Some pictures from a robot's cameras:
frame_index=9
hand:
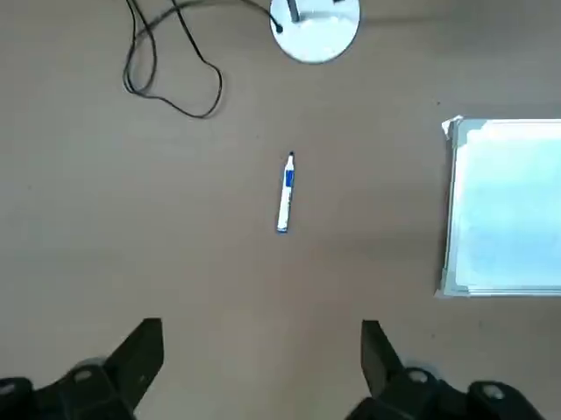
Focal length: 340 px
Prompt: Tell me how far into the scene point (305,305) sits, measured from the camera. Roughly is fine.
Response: Depth: 61 cm.

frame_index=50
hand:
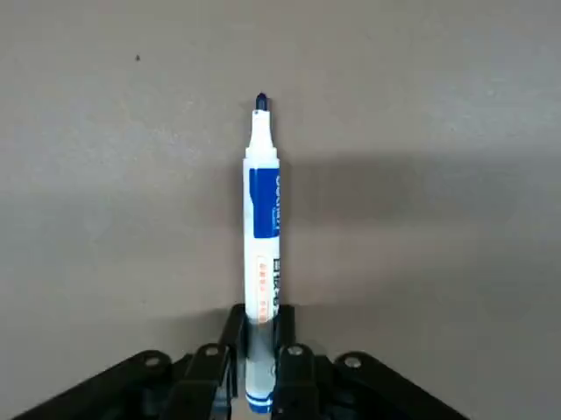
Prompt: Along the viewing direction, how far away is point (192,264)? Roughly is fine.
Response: The camera is 15 cm from point (192,264).

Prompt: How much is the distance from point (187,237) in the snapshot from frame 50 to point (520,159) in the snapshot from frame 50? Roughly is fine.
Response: Best guess: 15 cm.

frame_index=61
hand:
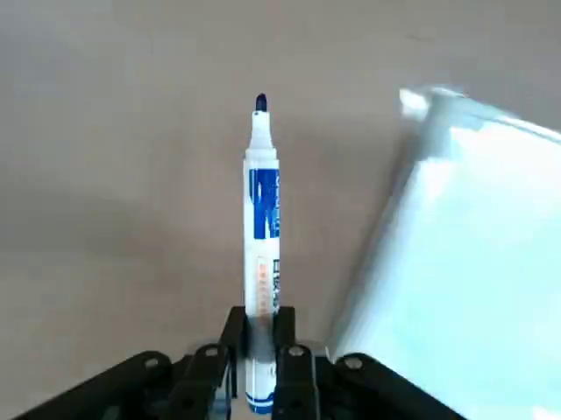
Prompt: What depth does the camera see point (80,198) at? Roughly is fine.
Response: It's about 22 cm away.

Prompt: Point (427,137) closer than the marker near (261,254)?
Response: No.

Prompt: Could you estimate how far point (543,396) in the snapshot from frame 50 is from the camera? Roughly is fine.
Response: 16 cm or so.

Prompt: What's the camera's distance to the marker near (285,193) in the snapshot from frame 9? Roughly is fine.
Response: 58 cm, roughly.

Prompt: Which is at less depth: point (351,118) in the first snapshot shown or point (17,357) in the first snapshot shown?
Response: Closer: point (351,118) in the first snapshot shown

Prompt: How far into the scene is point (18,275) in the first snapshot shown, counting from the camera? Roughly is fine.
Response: 62 cm or so.

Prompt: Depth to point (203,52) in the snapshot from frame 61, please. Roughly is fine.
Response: Approximately 20 cm.

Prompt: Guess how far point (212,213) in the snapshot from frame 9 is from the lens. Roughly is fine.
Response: It's about 59 cm away.

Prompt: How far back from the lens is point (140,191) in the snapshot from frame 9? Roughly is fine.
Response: The depth is 59 cm.

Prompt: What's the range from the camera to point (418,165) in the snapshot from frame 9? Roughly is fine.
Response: The camera is 56 cm from point (418,165) in the snapshot from frame 9.

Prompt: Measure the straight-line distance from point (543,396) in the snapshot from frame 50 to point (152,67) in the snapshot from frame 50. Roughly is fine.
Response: Straight line: 23 cm.

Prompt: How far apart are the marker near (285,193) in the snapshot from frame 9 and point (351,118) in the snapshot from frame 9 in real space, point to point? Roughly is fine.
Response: That's roughly 16 cm.

